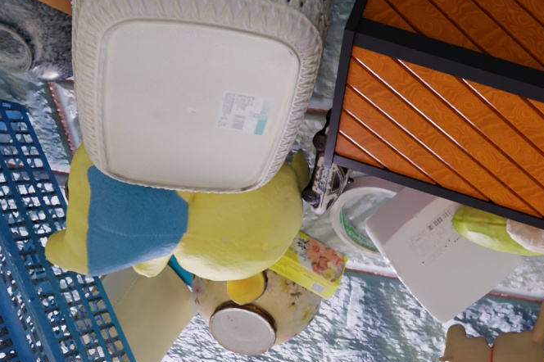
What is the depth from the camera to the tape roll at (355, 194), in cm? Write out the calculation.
Opposite edges: (374, 176), (353, 248)
Physical size across the view ≈ 7.0 cm
Size in pixels = √((374 − 353)² + (248 − 176)²) = 75 px
Focal length ≈ 750 px
Distance = focal length × physical size ÷ size in pixels = 750 × 7.0 ÷ 75 = 70.0 cm
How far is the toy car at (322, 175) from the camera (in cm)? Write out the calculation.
Opposite edges: (332, 110), (312, 209)
Physical size across the view ≈ 8.7 cm
Size in pixels = √((332 − 312)² + (209 − 110)²) = 101 px
Distance = focal length × physical size ÷ size in pixels = 750 × 8.7 ÷ 101 = 64.6 cm
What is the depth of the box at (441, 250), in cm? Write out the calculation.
Opposite edges: (393, 195), (486, 294)
Physical size across the view ≈ 11.9 cm
Size in pixels = √((486 − 393)² + (294 − 195)²) = 136 px
Distance = focal length × physical size ÷ size in pixels = 750 × 11.9 ÷ 136 = 65.6 cm
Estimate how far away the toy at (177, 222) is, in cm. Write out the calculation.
Opposite edges: (67, 209), (302, 219)
Physical size across the view ≈ 20.2 cm
Size in pixels = √((302 − 67)² + (219 − 209)²) = 235 px
Distance = focal length × physical size ÷ size in pixels = 750 × 20.2 ÷ 235 = 64.5 cm
